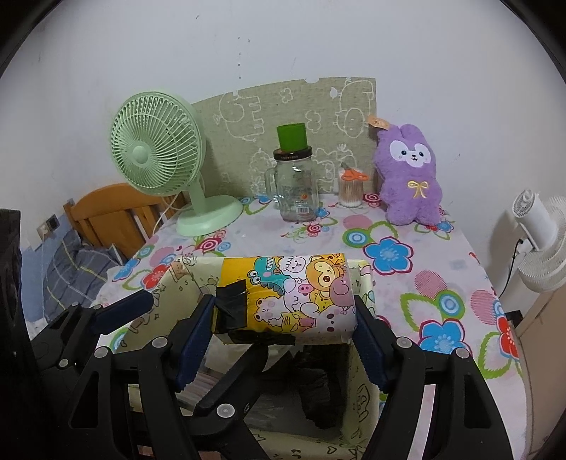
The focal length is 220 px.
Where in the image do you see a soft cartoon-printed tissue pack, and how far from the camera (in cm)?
(294, 294), 11.0 cm

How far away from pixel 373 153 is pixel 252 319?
48.3 cm

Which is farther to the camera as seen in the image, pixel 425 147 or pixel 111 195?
pixel 111 195

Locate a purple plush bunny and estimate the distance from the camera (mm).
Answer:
[410,177], 341 mm

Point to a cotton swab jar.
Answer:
(350,191)

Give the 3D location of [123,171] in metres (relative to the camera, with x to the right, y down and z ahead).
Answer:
(-0.332, -0.149, 0.354)

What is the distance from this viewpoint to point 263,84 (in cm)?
40.3

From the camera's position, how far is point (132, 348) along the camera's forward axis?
140mm

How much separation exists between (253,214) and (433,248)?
38.3cm

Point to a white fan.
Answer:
(538,237)

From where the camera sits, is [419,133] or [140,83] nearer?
[419,133]

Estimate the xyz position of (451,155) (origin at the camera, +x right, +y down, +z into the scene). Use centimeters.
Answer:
(42.3, -21.7, 38.6)

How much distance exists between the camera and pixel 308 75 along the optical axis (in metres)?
0.37

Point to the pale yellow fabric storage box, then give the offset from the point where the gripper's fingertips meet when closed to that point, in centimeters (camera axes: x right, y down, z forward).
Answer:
(184, 280), offset (-10.6, 0.4, 8.9)

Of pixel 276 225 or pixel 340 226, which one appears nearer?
pixel 340 226

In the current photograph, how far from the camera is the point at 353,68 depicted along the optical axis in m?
0.34

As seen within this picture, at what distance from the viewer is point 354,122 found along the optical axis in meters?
0.42

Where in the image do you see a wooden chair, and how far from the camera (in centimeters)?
(113, 212), 70.9 centimeters

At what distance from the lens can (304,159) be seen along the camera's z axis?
365mm

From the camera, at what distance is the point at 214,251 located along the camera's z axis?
15.73 inches

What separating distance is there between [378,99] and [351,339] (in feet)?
1.60

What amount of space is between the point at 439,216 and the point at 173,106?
52.9 centimetres

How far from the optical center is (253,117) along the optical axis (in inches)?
18.00
